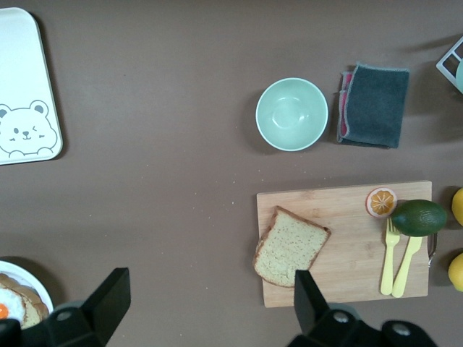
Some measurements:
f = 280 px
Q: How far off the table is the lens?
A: 532 mm.
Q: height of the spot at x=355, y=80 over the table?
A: 16 mm.
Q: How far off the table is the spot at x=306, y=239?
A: 32 mm.
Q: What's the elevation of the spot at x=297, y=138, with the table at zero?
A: 28 mm.
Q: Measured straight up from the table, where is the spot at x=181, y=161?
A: 0 mm.
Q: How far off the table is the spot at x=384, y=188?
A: 18 mm.
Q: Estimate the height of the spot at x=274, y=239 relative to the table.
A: 33 mm.
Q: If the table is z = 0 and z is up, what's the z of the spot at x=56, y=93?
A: 0 mm.
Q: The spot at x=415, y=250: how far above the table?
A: 19 mm.
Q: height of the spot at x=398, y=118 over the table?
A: 16 mm.
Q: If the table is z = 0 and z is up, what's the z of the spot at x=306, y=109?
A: 24 mm.
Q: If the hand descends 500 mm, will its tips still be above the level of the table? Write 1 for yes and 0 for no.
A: 0.
